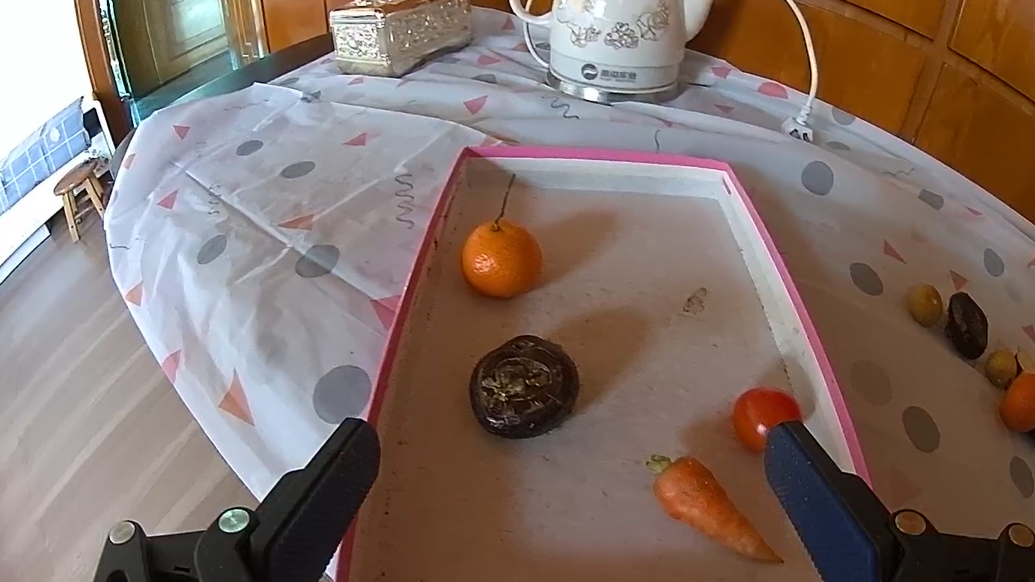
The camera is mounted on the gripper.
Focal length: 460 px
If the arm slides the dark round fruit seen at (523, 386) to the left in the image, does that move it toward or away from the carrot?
away from
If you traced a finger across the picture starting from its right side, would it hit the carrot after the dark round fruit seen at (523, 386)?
no
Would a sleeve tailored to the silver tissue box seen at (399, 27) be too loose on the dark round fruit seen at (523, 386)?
yes
